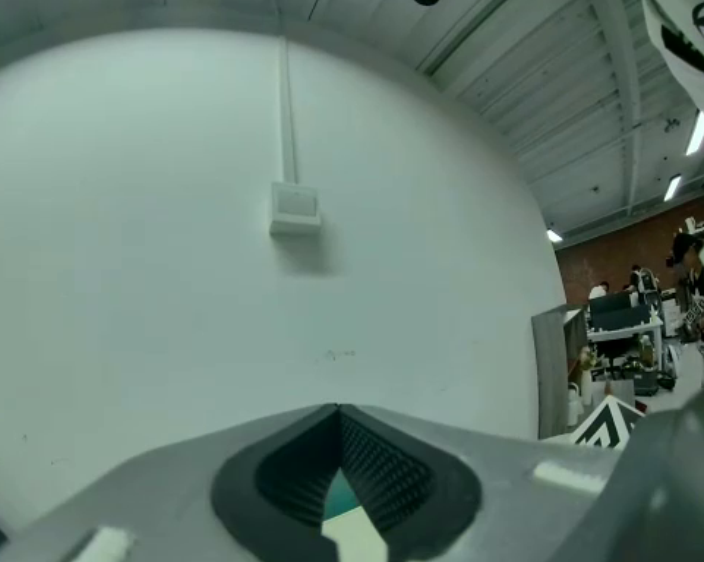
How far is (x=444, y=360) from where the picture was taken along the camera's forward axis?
1.628 ft

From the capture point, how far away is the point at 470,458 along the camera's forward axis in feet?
0.16

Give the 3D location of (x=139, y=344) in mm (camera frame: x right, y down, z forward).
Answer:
(-297, 86, 225)

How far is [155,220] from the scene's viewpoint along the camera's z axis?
10.80 inches

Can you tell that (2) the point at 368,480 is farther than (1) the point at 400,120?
No

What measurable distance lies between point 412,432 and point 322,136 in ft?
1.95

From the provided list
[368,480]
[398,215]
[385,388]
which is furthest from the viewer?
[398,215]

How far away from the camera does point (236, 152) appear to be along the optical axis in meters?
0.37

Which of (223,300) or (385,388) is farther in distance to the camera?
(385,388)

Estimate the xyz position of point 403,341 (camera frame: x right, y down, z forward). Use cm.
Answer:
(10.8, 12.6, 44.8)

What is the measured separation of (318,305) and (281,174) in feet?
0.88

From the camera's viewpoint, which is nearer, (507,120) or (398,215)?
(398,215)

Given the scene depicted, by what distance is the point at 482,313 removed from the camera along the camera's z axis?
626 millimetres

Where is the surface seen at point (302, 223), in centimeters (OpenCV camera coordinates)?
(-8.1, -9.7, 35.6)

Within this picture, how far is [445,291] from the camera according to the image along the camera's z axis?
557 millimetres

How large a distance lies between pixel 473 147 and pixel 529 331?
3.107ft

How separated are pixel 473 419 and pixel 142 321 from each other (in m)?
0.76

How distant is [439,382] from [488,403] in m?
0.25

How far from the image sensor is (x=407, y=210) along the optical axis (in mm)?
565

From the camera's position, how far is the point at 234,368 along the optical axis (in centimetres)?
28.4

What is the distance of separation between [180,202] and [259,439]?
396 millimetres

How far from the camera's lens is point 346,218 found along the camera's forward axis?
1.495 ft

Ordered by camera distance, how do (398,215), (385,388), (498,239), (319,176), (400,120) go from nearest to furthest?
1. (385,388)
2. (319,176)
3. (398,215)
4. (400,120)
5. (498,239)
